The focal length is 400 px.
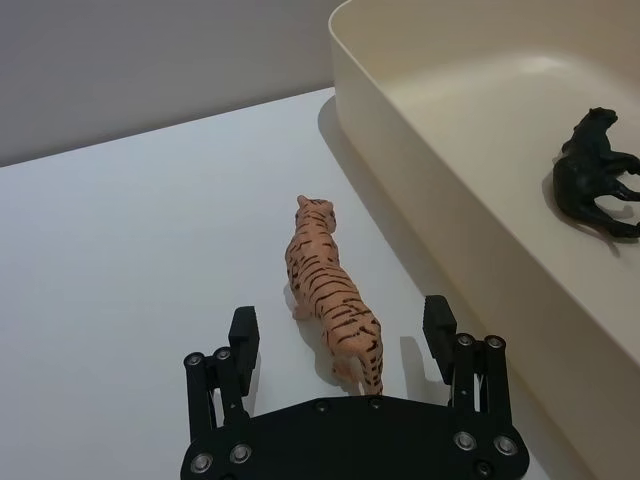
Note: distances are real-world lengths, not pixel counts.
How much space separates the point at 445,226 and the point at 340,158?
0.364 feet

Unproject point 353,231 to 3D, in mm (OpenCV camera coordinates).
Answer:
(22, -7, 248)

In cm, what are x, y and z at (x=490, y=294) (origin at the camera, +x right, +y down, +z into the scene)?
(8.0, 2.5, 18.4)

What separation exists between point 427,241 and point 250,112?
173 millimetres

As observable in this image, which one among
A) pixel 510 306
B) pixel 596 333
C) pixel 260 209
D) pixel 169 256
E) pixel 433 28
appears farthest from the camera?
pixel 433 28

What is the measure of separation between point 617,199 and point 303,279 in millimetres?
223

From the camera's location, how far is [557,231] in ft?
0.785

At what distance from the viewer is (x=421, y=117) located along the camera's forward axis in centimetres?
30.0

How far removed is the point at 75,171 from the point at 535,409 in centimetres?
30.5

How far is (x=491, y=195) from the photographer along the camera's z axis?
25.5 centimetres

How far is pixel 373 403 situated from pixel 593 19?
372 millimetres

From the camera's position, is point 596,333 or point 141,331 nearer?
point 596,333

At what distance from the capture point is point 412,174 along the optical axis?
212 millimetres

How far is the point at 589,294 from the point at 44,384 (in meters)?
0.283

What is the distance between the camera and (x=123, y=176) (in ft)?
0.854

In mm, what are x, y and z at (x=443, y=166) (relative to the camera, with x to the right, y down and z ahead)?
(55, -34, 175)

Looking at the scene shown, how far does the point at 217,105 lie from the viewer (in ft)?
1.015

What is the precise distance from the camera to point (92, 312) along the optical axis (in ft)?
0.677

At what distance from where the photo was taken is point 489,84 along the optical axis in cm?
33.0

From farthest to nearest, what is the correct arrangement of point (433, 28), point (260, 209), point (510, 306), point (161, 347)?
1. point (433, 28)
2. point (260, 209)
3. point (161, 347)
4. point (510, 306)

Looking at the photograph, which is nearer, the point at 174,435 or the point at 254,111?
the point at 174,435

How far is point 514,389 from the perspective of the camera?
192 mm

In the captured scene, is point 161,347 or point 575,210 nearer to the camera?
point 161,347
